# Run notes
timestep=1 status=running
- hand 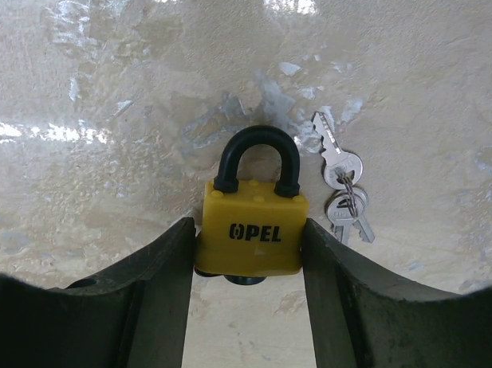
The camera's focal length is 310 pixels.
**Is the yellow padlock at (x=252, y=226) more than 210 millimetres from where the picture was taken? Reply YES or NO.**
NO

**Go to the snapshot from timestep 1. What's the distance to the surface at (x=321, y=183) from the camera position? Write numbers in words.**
one hundred fifty-one millimetres

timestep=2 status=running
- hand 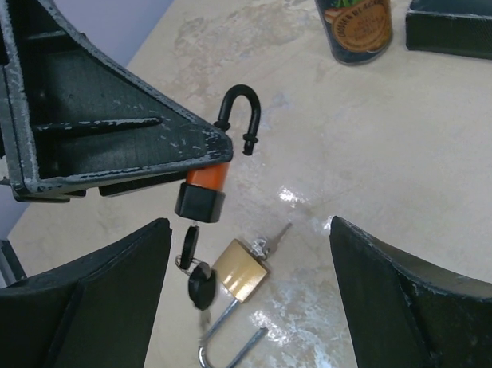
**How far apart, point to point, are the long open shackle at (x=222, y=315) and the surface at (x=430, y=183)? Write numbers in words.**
two hundred fifty-four millimetres

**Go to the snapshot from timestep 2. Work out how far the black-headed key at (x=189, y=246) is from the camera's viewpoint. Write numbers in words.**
one hundred sixty millimetres

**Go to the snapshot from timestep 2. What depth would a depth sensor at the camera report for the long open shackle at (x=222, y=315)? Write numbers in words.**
three hundred forty-three millimetres

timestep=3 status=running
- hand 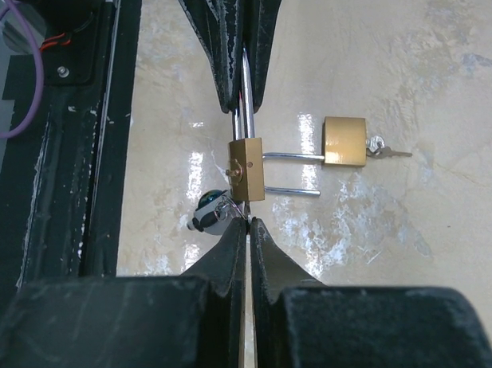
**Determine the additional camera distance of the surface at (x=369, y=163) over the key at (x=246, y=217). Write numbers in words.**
two hundred two millimetres

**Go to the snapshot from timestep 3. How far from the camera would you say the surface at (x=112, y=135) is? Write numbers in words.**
three hundred eighty-seven millimetres

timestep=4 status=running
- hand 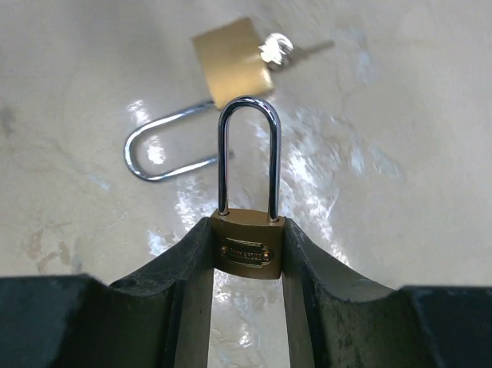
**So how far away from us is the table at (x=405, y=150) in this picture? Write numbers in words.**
two hundred thirty-four millimetres

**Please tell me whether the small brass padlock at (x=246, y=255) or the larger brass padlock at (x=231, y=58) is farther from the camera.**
the larger brass padlock

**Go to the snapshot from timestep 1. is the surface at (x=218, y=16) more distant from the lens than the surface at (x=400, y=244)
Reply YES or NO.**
NO

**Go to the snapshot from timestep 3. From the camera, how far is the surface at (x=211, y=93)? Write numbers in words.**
three hundred eighty-eight millimetres

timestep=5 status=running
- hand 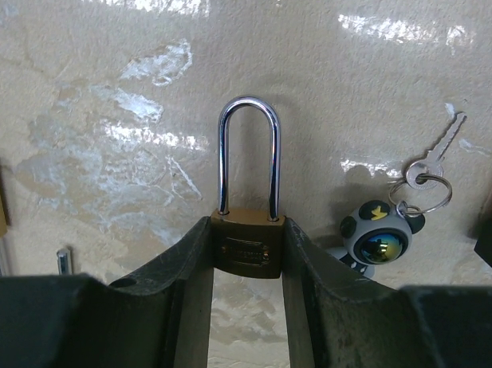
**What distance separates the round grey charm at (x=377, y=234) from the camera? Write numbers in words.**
one hundred twenty-one millimetres

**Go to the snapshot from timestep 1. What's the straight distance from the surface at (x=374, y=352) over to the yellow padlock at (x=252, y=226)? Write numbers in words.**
seventy millimetres

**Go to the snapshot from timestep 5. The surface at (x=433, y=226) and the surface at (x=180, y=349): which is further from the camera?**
the surface at (x=433, y=226)

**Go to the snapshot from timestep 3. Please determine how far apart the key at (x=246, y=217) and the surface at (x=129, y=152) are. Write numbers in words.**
two hundred seventy-three millimetres

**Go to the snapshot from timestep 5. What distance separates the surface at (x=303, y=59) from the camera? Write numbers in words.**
one hundred nineteen millimetres

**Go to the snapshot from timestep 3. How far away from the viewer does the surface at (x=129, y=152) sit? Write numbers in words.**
three hundred seventy-seven millimetres

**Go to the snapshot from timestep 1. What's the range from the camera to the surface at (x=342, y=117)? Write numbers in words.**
one hundred thirty-six millimetres

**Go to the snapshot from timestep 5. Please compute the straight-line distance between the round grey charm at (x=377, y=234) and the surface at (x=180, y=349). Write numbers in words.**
eighty-two millimetres

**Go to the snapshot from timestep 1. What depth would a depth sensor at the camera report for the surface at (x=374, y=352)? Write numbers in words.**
sixty-four millimetres

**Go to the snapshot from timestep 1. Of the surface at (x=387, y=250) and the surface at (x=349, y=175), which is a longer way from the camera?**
the surface at (x=387, y=250)

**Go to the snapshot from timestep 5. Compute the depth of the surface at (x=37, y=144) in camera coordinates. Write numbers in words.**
one hundred fifty-two millimetres

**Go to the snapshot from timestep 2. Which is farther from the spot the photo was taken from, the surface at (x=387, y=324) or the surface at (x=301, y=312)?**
the surface at (x=301, y=312)

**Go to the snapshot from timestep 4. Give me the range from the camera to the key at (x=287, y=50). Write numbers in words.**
two hundred thirty millimetres

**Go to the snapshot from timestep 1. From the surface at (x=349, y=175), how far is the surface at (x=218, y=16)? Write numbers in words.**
eighty-nine millimetres

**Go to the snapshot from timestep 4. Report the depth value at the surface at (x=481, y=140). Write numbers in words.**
two hundred thirty millimetres

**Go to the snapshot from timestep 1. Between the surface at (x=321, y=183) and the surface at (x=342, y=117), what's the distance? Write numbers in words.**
thirty-three millimetres

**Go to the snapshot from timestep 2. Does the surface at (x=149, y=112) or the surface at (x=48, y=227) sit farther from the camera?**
the surface at (x=48, y=227)

